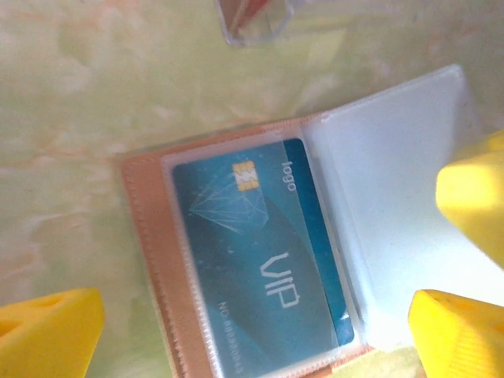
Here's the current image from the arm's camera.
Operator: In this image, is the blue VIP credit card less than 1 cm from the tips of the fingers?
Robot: No
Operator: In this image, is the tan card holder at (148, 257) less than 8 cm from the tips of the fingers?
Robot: Yes
